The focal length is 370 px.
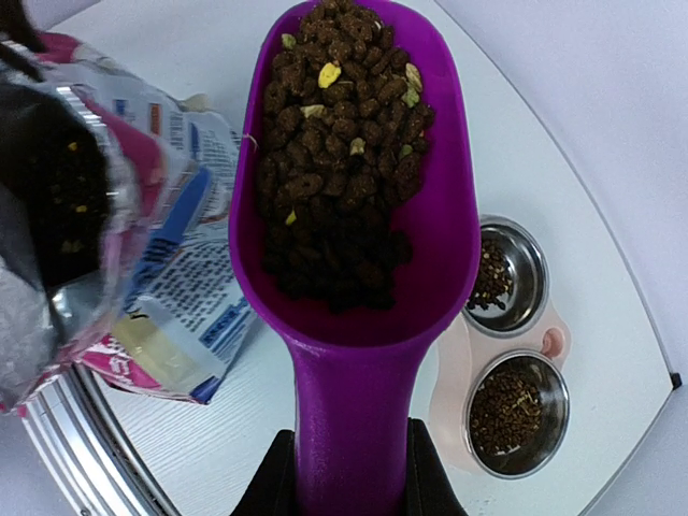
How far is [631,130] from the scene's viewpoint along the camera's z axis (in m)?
0.383

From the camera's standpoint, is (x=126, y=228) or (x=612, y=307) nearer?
(x=126, y=228)

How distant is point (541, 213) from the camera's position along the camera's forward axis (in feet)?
1.520

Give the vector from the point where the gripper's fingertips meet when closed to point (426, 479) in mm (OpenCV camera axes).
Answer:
(20, -5, -26)

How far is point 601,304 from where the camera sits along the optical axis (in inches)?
17.72

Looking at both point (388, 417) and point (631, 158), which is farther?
point (631, 158)

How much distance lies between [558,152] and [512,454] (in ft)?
1.458

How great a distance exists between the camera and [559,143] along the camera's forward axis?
1.659 ft

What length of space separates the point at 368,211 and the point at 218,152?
19.1 cm

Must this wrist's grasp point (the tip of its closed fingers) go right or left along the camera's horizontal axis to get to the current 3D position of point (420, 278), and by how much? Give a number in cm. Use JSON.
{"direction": "right", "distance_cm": 2.2}

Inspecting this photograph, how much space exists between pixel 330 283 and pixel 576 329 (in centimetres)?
48.7

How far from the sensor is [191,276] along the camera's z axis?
0.235 meters

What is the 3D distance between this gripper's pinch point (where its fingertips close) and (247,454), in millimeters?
305

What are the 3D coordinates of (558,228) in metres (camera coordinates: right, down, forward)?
(0.317, -0.043, 0.463)

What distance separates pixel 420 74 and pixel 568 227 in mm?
476

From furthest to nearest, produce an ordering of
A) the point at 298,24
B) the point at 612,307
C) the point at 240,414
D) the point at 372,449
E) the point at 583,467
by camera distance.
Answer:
the point at 612,307 > the point at 583,467 > the point at 240,414 > the point at 298,24 > the point at 372,449

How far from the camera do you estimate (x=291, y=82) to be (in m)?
0.094

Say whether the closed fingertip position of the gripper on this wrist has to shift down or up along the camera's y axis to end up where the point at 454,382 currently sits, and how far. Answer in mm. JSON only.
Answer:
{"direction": "down", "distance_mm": 77}

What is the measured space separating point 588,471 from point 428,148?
1.846 ft

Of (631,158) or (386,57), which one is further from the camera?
(631,158)

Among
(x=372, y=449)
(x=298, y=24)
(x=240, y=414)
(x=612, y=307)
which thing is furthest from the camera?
(x=612, y=307)

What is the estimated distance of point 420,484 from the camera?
0.066 m

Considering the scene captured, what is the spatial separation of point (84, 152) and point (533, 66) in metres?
0.603

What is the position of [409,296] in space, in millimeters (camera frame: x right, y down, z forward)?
(18, 9, 92)

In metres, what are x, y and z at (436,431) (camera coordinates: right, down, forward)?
(0.110, 0.190, 0.365)

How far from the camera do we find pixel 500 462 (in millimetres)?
328

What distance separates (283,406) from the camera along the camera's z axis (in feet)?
1.178
